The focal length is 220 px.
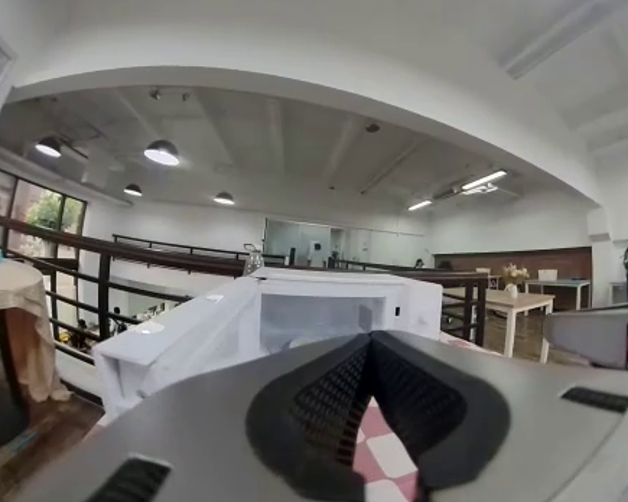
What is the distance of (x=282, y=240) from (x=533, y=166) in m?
4.075

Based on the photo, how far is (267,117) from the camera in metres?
2.769

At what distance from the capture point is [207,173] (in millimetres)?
4247

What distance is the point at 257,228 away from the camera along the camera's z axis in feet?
14.266

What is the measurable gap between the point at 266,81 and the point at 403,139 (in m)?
2.263

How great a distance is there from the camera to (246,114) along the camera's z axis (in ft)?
8.999

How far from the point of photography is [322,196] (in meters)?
4.413

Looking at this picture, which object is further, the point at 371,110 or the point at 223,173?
the point at 223,173

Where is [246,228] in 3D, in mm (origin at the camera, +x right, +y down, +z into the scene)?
(-1337, -424, 4335)

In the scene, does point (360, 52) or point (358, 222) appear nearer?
point (360, 52)

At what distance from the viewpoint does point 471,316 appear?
139.7cm

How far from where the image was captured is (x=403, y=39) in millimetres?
1177

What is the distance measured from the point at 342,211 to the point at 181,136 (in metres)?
3.283

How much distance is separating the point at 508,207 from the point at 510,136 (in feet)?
9.602

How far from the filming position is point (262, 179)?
4.323 metres

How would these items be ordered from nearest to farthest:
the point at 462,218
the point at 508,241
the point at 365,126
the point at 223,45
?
the point at 223,45 → the point at 365,126 → the point at 508,241 → the point at 462,218

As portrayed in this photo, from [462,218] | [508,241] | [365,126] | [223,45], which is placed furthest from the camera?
[462,218]

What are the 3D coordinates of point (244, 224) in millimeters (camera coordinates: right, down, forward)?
(-1369, -508, 4332)

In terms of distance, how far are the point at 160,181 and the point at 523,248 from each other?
7380 mm

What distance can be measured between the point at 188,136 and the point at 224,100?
1.197 meters

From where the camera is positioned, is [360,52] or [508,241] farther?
[508,241]

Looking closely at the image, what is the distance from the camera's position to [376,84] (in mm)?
1180

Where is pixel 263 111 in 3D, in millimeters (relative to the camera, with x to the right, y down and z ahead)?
(-751, -1845, 2661)
